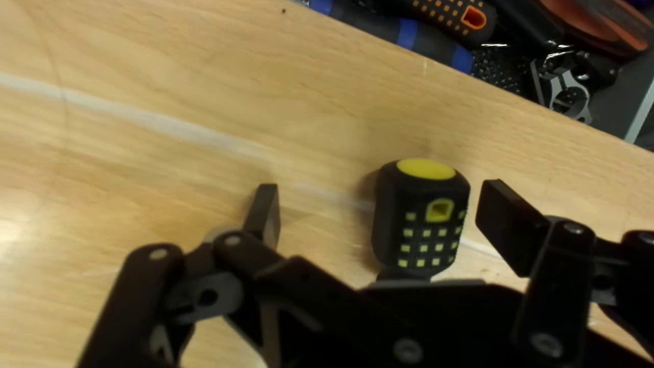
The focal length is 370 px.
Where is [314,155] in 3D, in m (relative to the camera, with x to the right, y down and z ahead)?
(-0.006, -0.014, 0.170)

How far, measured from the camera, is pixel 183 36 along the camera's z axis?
0.151 meters

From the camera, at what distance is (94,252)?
16.7cm

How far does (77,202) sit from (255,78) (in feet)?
0.303

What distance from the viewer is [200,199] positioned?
168 millimetres

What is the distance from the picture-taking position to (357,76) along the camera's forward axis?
0.164m

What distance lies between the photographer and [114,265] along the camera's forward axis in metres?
0.169

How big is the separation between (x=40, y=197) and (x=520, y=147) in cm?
21.7

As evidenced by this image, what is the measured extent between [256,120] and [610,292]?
0.140 m

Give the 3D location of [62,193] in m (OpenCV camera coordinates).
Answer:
(-0.113, 0.003, 0.159)

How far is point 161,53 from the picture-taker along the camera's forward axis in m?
0.151

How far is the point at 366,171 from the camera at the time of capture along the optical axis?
0.176 meters

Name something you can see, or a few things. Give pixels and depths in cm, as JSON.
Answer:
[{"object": "screwdriver", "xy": [422, 225], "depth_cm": 15.3}]

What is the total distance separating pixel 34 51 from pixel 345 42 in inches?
4.80

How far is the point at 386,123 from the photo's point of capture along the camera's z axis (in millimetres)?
171
